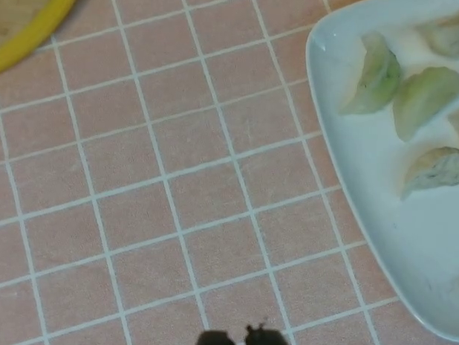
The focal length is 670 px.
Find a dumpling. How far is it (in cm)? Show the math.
Position in the image: (434, 86)
Opposite edges: (394, 120), (452, 70)
Span in pixels = sqrt((452 - 394)^2 + (120 - 70)^2) = 77 px
Real span ≈ 4.8 cm
Depth = focal length * real span / span in pixels = 670 * 4.8 / 77 = 41.8 cm
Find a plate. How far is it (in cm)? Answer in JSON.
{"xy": [441, 235], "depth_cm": 41.0}
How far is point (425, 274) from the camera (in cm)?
40.2
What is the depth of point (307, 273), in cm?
41.1
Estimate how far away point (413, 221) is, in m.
0.414
